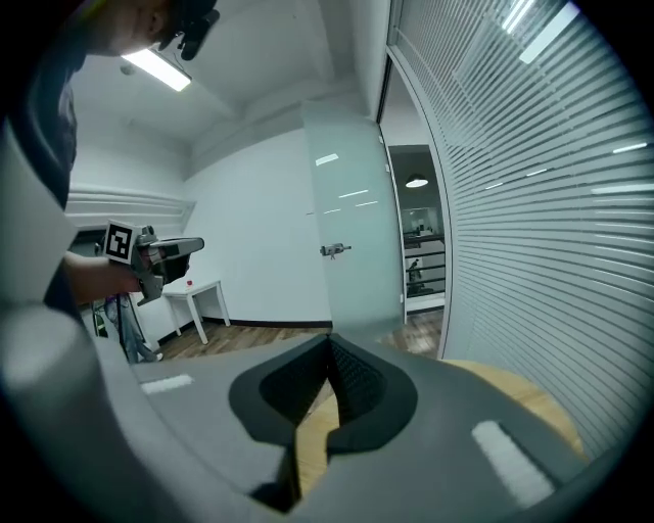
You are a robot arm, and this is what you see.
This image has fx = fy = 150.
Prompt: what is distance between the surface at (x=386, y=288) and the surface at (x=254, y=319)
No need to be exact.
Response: about 182 cm

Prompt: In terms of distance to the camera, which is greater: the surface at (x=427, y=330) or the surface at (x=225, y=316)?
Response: the surface at (x=225, y=316)

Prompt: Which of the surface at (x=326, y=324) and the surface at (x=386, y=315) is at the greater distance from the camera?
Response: the surface at (x=326, y=324)

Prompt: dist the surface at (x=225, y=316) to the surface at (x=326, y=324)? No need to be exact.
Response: about 159 cm

